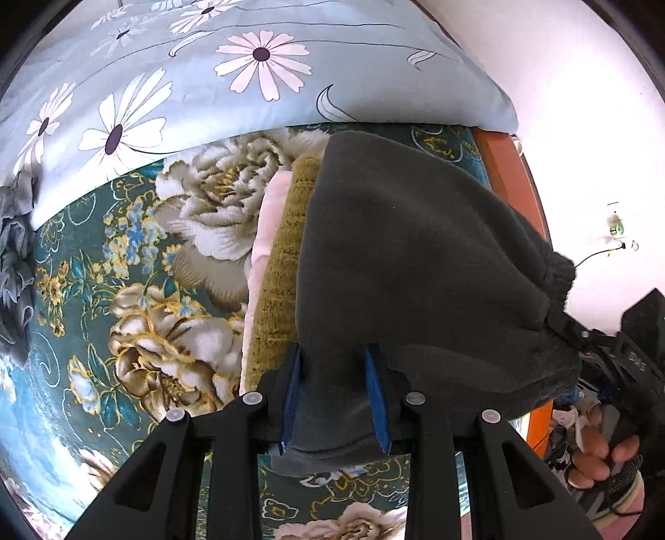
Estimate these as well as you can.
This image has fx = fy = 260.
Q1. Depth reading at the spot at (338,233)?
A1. 12.0 cm.

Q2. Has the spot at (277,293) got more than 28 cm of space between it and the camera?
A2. Nope.

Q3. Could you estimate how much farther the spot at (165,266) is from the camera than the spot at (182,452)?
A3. 20.9 cm.

